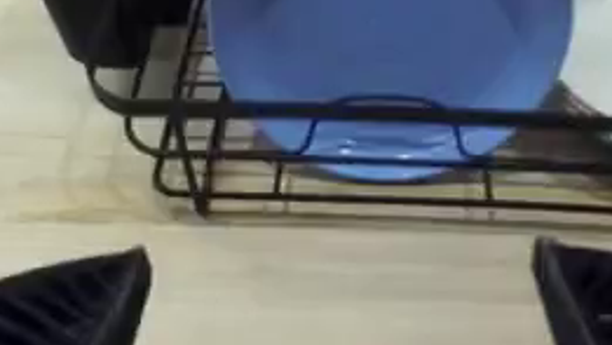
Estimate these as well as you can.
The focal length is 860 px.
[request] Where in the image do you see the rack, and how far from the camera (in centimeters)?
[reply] column 554, row 149, 48cm
